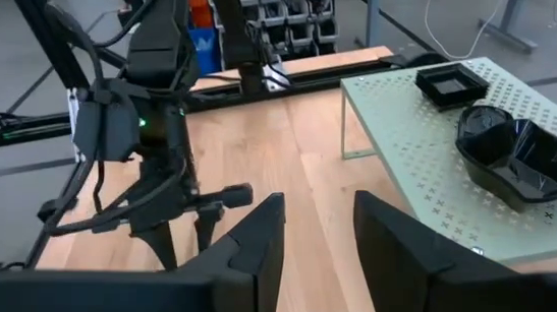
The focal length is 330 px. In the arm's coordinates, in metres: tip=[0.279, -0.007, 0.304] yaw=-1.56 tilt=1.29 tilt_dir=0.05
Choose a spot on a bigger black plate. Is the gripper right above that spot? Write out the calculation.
Bigger black plate: pixel (527, 161)
Going straight down, the gripper lands: below the image
Offset right in the image ≈ 0.210 m
Offset up in the image ≈ 0.170 m
Image right, in the arm's axes = (cos(yaw), sin(yaw)) = (cos(-1.56), sin(-1.56)) = (0.011, -1.000)
Image up, in the arm's axes = (-sin(yaw), cos(yaw)) = (1.000, 0.011)
Move = offset right × image right + offset up × image up = 0.210 × (0.011, -1.000) + 0.170 × (1.000, 0.011) = (0.172, -0.208) m
Goal = tip + move = (0.279, -0.007) + (0.172, -0.208) = (0.451, -0.215) m
Length of the move = √(0.172² + (-0.208)²) = 0.270 m
Lined up (within 0.02 m)? 0.270 ≥ 0.02, so no
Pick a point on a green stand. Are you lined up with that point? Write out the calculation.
Green stand: pixel (446, 182)
Going straight down, the gripper lands: below the image
Offset right in the image ≈ 0.129 m
Offset up in the image ≈ 0.159 m
Image right, in the arm's axes = (cos(yaw), sin(yaw)) = (cos(-1.56), sin(-1.56)) = (0.011, -1.000)
Image up, in the arm's axes = (-sin(yaw), cos(yaw)) = (1.000, 0.011)
Move = offset right × image right + offset up × image up = 0.129 × (0.011, -1.000) + 0.159 × (1.000, 0.011) = (0.160, -0.127) m
Goal = tip + move = (0.279, -0.007) + (0.160, -0.127) = (0.439, -0.134) m
Length of the move = √(0.160² + (-0.127)²) = 0.204 m
Lined up (within 0.02 m)? 0.204 ≥ 0.02, so no
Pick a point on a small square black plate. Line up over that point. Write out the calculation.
Small square black plate: pixel (451, 85)
Going straight down, the gripper lands: below the image
Offset right in the image ≈ 0.180 m
Offset up in the image ≈ 0.289 m
Image right, in the arm's axes = (cos(yaw), sin(yaw)) = (cos(-1.56), sin(-1.56)) = (0.011, -1.000)
Image up, in the arm's axes = (-sin(yaw), cos(yaw)) = (1.000, 0.011)
Move = offset right × image right + offset up × image up = 0.180 × (0.011, -1.000) + 0.289 × (1.000, 0.011) = (0.291, -0.177) m
Goal = tip + move = (0.279, -0.007) + (0.291, -0.177) = (0.570, -0.184) m
Length of the move = √(0.291² + (-0.177)²) = 0.341 m
Lined up before the move (within 0.02 m)? 0.341 ≥ 0.02, so no
